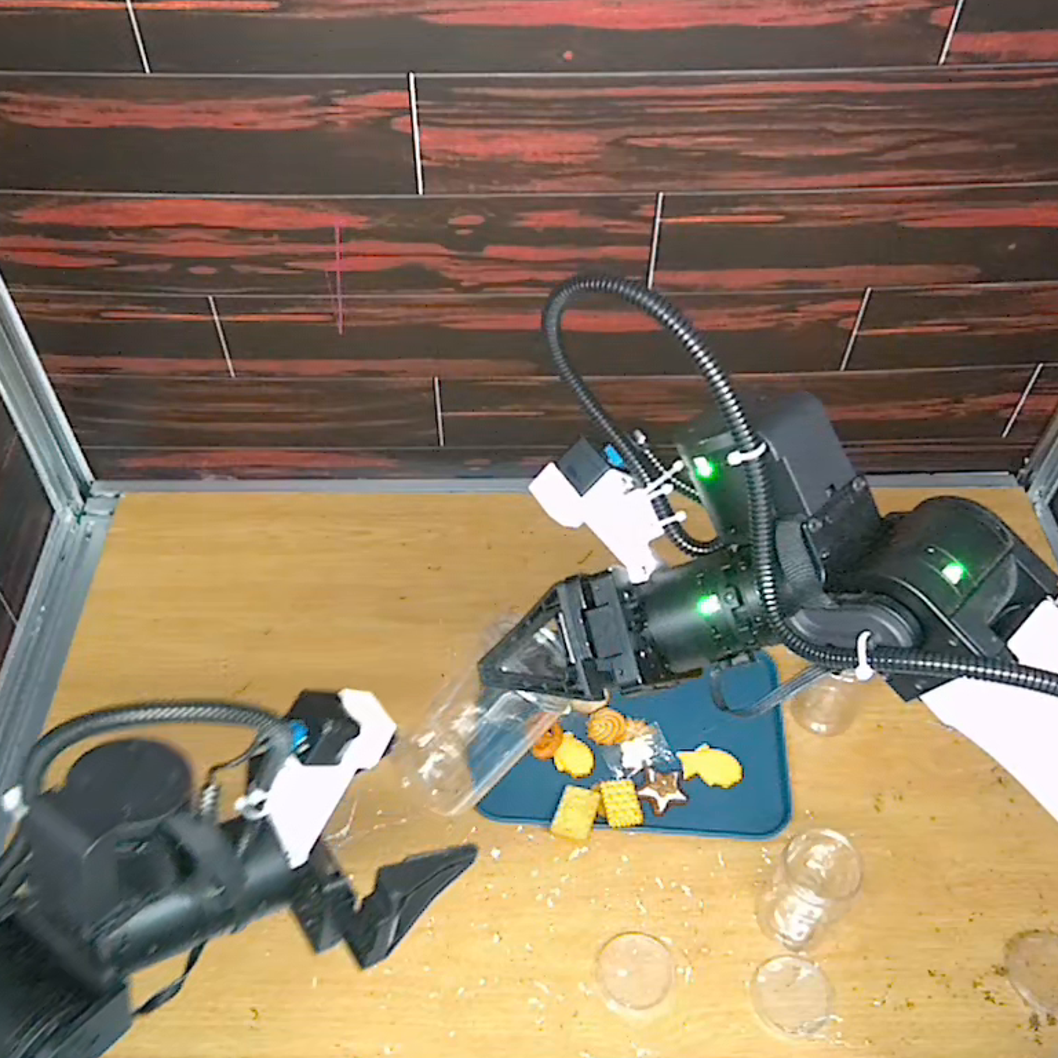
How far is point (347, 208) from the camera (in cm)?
96.3
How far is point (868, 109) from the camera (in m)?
0.891
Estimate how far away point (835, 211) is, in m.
0.958
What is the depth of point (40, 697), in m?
1.071
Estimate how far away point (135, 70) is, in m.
0.862
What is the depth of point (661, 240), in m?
0.988
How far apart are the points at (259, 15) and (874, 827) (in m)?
0.887
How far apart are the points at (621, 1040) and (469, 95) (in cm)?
80.9
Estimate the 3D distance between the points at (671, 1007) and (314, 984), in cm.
30.2
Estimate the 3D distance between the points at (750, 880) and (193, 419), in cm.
79.3
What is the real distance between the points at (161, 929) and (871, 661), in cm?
36.5
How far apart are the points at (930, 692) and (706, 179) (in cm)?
64.3
